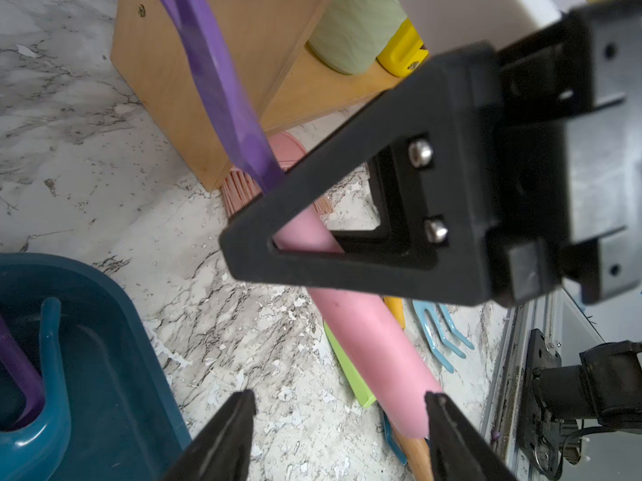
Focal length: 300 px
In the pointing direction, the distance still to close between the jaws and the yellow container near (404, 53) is 397 millimetres.
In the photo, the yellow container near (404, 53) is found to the right of the gripper.
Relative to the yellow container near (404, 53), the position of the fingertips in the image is lower.
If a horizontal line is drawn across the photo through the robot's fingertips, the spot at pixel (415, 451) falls below it.
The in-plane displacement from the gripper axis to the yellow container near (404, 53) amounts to 88 millimetres to the right and 111 millimetres up.
